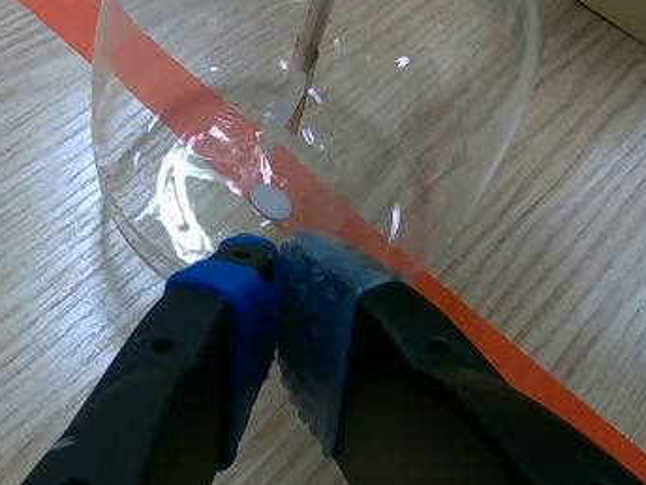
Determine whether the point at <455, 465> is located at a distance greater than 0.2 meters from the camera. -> no
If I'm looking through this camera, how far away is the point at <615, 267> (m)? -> 0.217
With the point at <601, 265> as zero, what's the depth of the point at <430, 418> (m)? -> -0.128
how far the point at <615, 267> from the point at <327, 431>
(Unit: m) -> 0.129
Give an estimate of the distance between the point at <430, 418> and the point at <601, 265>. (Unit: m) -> 0.144
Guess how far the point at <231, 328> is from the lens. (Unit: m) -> 0.107
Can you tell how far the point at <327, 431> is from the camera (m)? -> 0.117
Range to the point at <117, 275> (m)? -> 0.181
